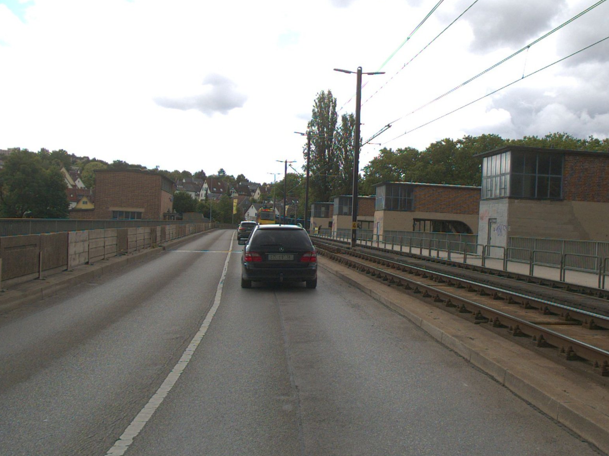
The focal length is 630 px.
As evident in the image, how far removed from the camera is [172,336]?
28.1 ft

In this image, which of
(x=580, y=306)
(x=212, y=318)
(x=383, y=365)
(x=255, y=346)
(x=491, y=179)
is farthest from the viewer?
(x=491, y=179)

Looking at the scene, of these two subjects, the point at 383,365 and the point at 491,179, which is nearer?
the point at 383,365

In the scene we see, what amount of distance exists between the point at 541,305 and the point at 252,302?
17.8ft

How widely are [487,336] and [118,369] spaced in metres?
4.70

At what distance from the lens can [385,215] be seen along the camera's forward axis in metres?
58.6

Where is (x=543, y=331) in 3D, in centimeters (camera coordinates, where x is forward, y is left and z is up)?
(810, -308, -128)

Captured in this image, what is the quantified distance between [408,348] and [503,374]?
5.76ft

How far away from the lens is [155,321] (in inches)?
390

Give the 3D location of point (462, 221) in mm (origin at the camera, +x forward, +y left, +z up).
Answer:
(60956, -15344, 547)

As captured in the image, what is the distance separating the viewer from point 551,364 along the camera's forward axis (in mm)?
7029

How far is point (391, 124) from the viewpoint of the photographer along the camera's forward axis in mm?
35055

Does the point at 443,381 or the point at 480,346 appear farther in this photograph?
the point at 480,346

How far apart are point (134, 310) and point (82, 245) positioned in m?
6.58

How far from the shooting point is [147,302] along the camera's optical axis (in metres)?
11.9

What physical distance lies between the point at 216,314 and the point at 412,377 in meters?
4.81

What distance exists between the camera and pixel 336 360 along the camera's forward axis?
23.6ft

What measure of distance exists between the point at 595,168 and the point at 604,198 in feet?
4.98

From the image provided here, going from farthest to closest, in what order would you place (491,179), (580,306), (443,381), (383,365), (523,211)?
(491,179) > (523,211) > (580,306) > (383,365) > (443,381)

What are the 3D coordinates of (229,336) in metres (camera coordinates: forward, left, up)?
(8.71, 1.02, -1.42)

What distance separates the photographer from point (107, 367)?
689cm

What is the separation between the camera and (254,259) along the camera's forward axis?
13662 millimetres
